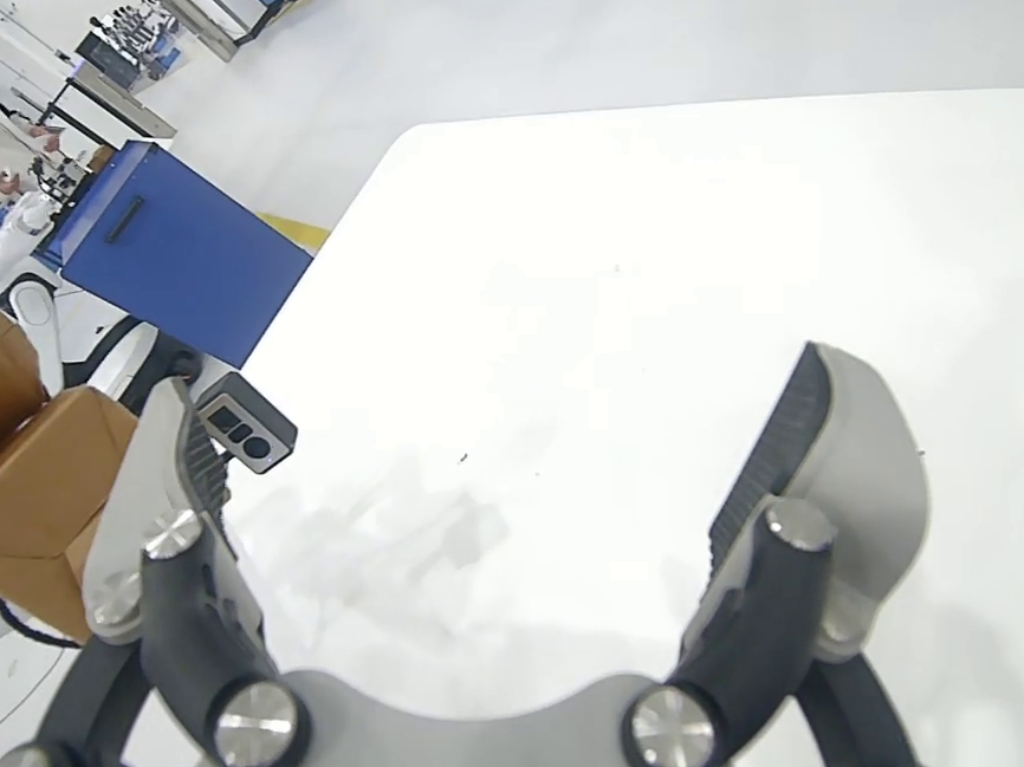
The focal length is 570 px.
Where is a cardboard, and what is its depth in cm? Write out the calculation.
Position in the image: (19, 530)
Edge pixels: (1, 597), (114, 402)
Size in the image = √((114 - 1)² + (597 - 402)²) = 225 px
Real size ≈ 8.6 cm
Distance = focal length · real size / size in the image = 570 · 8.6 / 225 = 21.8 cm
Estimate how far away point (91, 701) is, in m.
0.070
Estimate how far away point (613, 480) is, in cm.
39.1
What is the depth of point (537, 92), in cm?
204.6
